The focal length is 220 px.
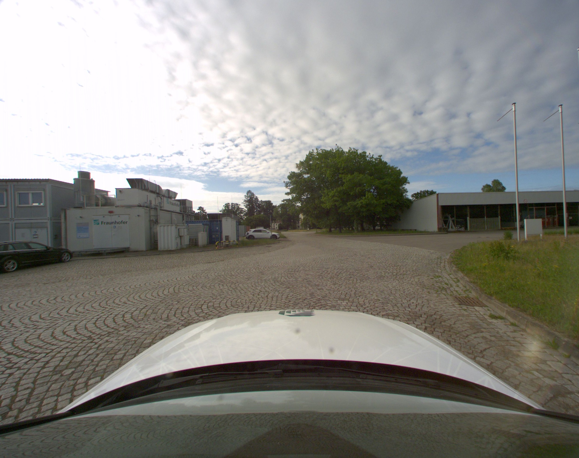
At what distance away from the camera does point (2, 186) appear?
52.7 feet

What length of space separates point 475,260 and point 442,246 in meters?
7.25

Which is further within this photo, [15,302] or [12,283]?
[12,283]

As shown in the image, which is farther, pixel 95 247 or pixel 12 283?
pixel 95 247

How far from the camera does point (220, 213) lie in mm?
23111

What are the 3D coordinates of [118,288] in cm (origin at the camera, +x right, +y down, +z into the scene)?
(-479, 163, 592)

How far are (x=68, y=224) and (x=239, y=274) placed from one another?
18.1 metres

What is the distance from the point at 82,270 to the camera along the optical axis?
10227 mm

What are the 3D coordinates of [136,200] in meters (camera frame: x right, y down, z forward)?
(-12.56, -2.15, 17.28)

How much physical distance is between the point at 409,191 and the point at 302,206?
21.7 m

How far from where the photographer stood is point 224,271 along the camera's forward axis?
26.1 ft

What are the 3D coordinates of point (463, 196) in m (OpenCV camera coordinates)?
(24.48, -4.39, 31.29)

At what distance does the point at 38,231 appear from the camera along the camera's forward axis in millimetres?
16308

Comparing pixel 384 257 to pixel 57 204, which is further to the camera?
pixel 57 204

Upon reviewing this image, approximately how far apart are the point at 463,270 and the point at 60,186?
2645cm

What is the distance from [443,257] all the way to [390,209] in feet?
86.3

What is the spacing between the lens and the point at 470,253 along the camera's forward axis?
920cm

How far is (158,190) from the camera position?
21.1 metres

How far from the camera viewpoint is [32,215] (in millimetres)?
16281

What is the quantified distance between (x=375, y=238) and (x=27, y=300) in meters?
25.5

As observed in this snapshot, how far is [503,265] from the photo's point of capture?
21.1ft

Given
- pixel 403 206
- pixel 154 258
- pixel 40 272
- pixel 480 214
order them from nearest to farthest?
1. pixel 40 272
2. pixel 154 258
3. pixel 403 206
4. pixel 480 214

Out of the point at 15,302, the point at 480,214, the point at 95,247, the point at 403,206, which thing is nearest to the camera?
the point at 15,302
